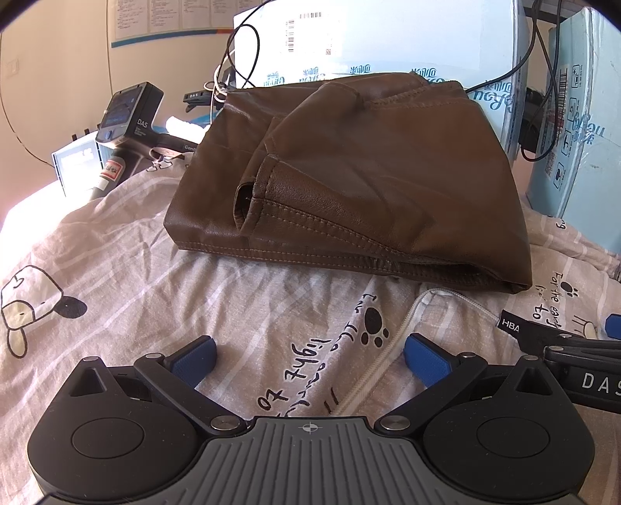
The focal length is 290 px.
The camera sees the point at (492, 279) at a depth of 0.154 m.
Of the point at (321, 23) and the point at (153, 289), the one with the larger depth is the point at (321, 23).
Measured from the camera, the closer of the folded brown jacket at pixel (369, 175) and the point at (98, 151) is the folded brown jacket at pixel (369, 175).
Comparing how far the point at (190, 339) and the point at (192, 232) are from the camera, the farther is the point at (192, 232).
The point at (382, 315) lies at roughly 0.155 m from the camera.
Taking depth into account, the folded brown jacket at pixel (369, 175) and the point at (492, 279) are 0.101 m apart.
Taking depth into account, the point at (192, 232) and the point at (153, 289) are 0.047 m apart.
